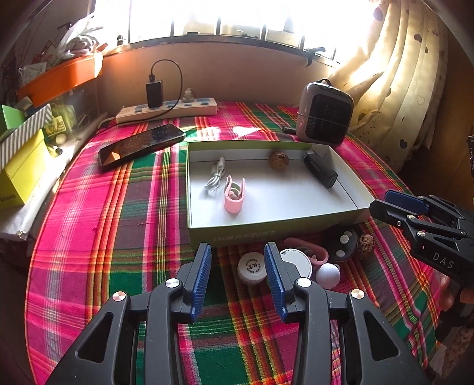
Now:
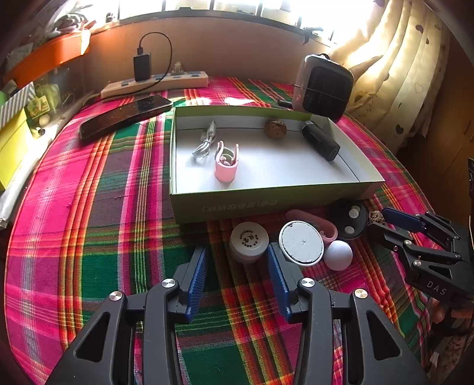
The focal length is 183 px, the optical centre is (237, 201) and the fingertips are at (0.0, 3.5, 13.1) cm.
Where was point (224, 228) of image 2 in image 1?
[231, 253]
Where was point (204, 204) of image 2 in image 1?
[215, 234]
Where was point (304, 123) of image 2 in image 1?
[306, 152]
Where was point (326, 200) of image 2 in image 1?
[321, 227]
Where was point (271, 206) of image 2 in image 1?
[271, 235]
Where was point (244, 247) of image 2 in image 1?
[249, 272]
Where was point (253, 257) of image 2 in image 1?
[256, 281]
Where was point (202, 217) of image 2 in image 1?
[214, 244]
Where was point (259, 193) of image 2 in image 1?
[261, 226]
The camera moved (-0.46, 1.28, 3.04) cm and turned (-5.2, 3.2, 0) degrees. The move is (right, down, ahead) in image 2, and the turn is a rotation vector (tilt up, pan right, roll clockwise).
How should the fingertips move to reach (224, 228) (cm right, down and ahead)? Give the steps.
In image 1: (231, 253)
Lens distortion: small
Corrected for the turn = (231, 253) rotated by (5.2, -3.2, 0) degrees = (221, 236)
Disparity in y = 236 - 228 = 8 px, too small to triangulate
Depth by eye ≈ 14.5 cm
Right of the camera = (x - centre x) × depth / focal length = (224 - 237) × 14.5 / 183 = -1.0 cm
Down from the camera = (y - centre y) × depth / focal length = (228 - 201) × 14.5 / 183 = 2.1 cm
From the fingertips = (right, down, depth) - fingertips = (-1.0, 2.1, 14.5) - (0.0, 3.5, 13.1) = (-1.0, -1.4, 1.4) cm
Would closing now pinch that exact spot? no
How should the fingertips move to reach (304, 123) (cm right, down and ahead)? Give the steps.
In image 1: (306, 152)
Lens distortion: too large to triangulate
Depth by eye ≈ 24.1 cm
Right of the camera ≈ 10.1 cm
Down from the camera ≈ -11.6 cm
From the fingertips = (right, down, depth) - fingertips = (10.1, -11.6, 24.1) - (0.0, 3.5, 13.1) = (10.1, -15.1, 11.0) cm
Would closing now pinch that exact spot? no
